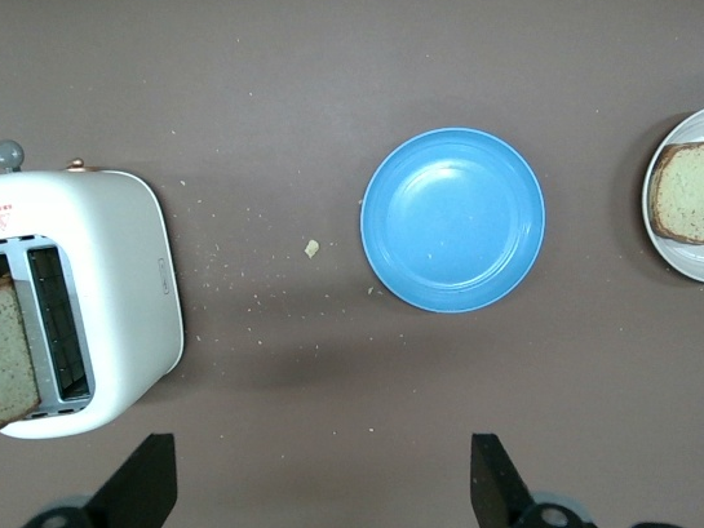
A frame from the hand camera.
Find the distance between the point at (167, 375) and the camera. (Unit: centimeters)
57.9
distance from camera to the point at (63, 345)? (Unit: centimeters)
42.5
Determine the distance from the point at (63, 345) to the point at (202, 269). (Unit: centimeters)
16.9
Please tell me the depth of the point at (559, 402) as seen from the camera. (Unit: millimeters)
590
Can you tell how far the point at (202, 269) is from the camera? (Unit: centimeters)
56.1
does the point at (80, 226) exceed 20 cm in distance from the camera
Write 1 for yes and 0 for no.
1
